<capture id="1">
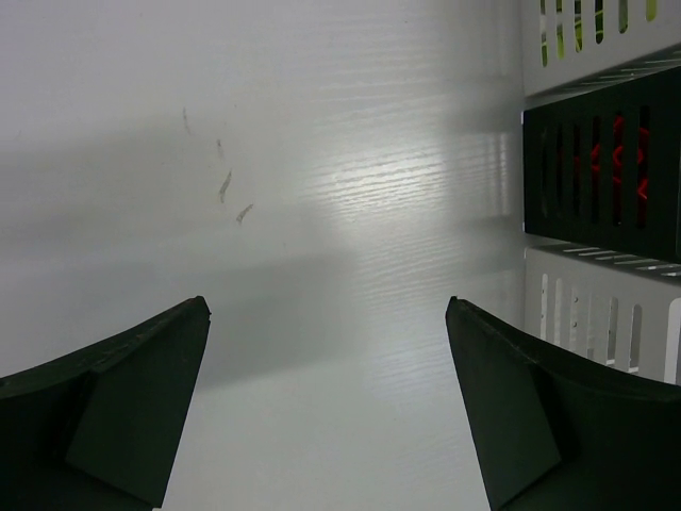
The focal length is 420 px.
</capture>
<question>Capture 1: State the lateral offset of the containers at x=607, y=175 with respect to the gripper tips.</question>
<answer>Best guess: 12.6 cm to the right.</answer>
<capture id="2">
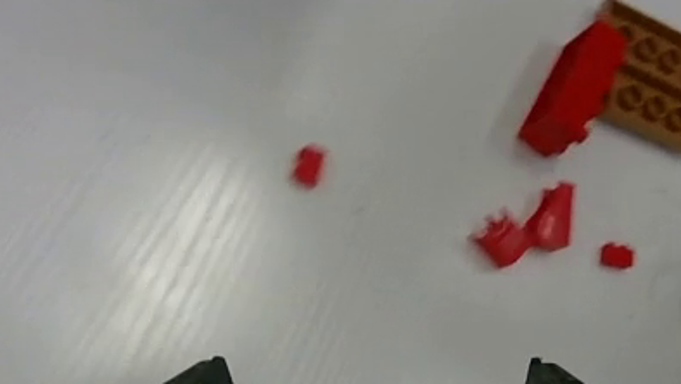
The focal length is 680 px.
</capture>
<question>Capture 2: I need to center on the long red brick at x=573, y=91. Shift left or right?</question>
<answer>Right, I think.</answer>
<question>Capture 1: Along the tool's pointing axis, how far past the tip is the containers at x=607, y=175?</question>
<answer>Close to 6.5 cm.</answer>
